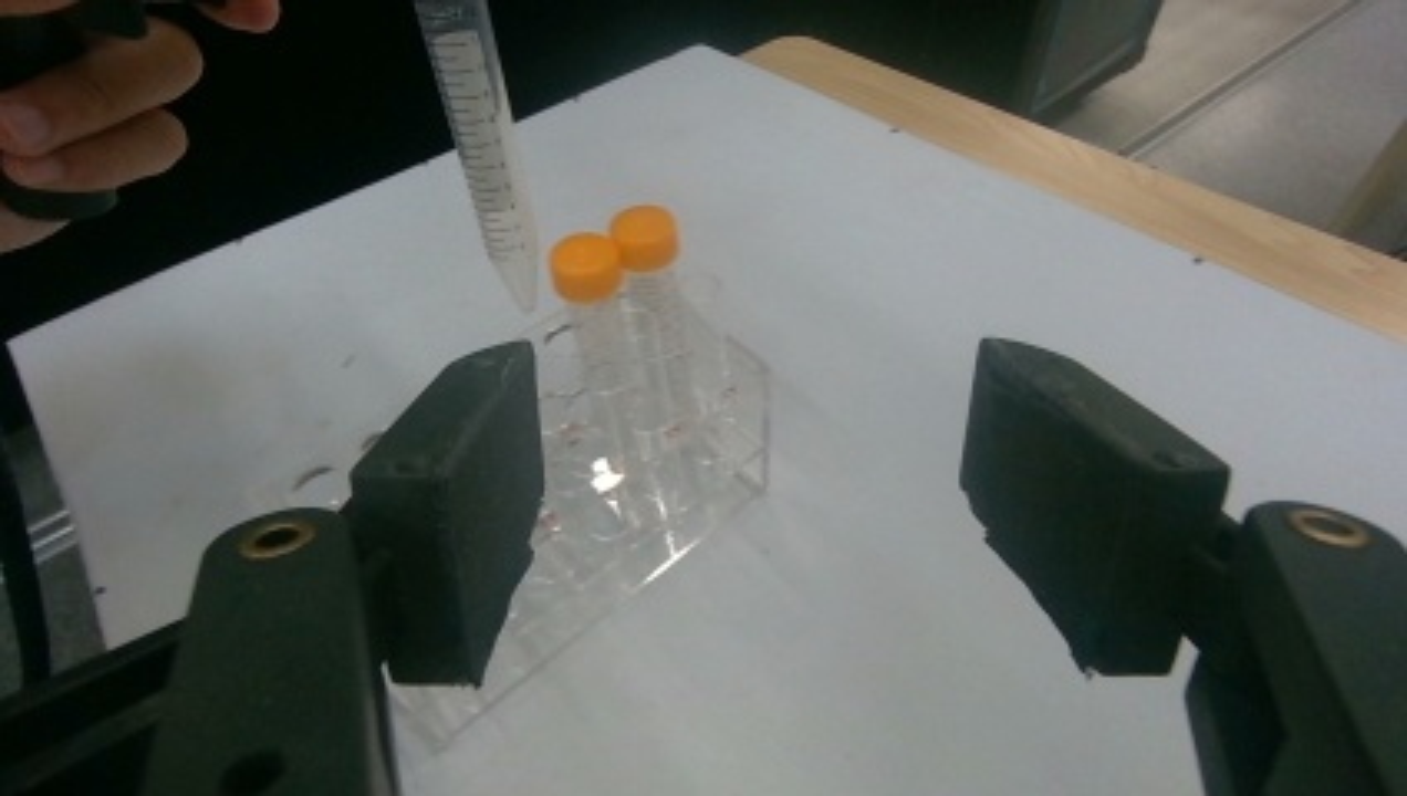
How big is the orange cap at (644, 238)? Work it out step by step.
True span ~ 1.9 cm
Edge pixels: (615, 238), (678, 238)
Apparent span = 678 - 615 = 63 px
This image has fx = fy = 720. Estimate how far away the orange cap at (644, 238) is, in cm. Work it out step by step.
Depth = focal length * true span / apparent span = 720 * 1.9 / 63 = 21.7 cm
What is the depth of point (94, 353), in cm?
37.7
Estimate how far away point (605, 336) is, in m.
0.229
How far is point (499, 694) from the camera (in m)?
0.247
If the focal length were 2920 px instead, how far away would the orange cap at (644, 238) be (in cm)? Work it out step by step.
Depth = focal length * true span / apparent span = 2920 * 1.9 / 63 = 88.1 cm
